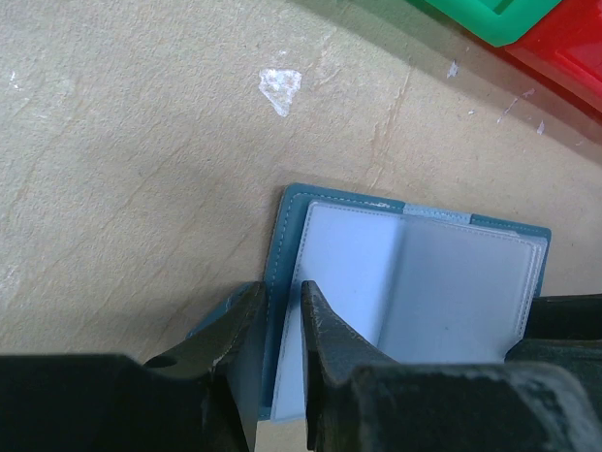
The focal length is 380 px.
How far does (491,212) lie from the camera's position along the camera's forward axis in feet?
0.657

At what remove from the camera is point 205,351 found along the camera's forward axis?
0.258 feet

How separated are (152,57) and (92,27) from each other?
0.018m

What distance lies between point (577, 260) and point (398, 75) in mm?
183

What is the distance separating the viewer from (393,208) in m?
0.168

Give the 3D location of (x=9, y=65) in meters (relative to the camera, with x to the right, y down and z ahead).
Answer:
(-0.084, -0.046, 0.109)

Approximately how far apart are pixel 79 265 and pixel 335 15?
0.130 meters

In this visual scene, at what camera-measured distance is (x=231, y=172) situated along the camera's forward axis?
0.460 feet

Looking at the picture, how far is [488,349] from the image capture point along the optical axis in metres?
0.181

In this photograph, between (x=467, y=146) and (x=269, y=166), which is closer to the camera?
(x=269, y=166)

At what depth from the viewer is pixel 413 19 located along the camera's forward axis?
0.157 metres

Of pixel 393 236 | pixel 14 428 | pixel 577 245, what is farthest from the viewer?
pixel 577 245

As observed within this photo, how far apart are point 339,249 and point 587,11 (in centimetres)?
12.3

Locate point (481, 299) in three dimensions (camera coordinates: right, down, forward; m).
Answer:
(0.088, 0.036, 0.181)

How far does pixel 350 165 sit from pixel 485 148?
0.259ft

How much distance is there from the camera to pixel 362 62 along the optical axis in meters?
0.152

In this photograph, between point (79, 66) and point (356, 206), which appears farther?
point (356, 206)

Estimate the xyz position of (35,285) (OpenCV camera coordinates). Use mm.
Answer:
(-87, 19, 123)

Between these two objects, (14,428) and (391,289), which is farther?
(391,289)

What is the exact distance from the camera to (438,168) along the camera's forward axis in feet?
0.587

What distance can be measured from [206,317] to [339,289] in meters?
0.056

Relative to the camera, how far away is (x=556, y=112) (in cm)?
20.4

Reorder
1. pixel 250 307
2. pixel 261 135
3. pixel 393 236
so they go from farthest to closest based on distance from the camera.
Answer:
pixel 393 236 → pixel 261 135 → pixel 250 307
